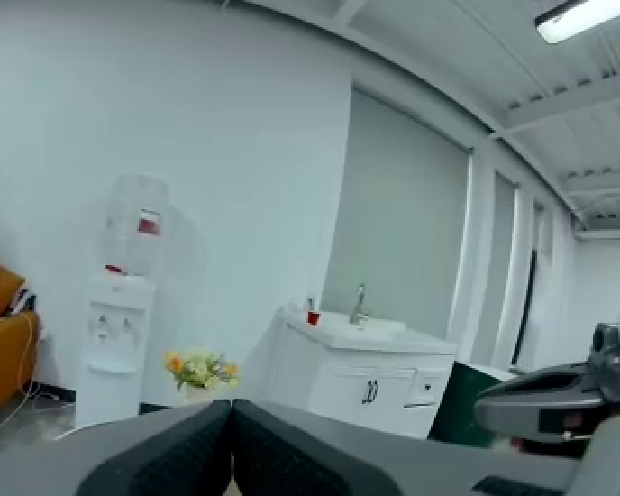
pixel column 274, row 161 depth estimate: 1.54 meters
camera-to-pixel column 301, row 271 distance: 1.61 meters
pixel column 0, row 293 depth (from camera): 0.75 meters
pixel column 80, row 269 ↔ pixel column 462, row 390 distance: 2.45 meters
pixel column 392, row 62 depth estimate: 2.00 meters
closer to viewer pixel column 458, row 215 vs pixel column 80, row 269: Pixel column 80, row 269
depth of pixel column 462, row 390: 1.70 meters
